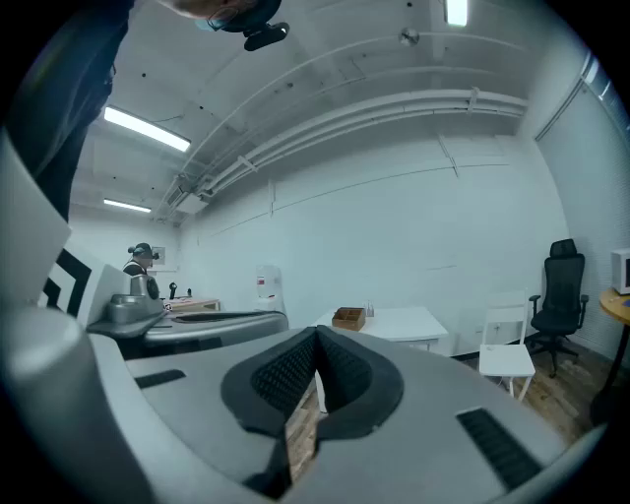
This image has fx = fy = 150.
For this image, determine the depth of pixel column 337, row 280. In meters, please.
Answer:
1.678 meters.
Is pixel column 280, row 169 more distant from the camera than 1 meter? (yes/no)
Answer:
Yes.
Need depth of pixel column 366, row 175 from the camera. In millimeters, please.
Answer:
1611 millimeters.
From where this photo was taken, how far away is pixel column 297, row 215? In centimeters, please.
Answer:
198.0 centimeters.
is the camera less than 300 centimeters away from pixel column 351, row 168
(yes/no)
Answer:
Yes.
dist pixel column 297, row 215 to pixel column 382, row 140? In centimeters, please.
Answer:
149.5 centimeters.
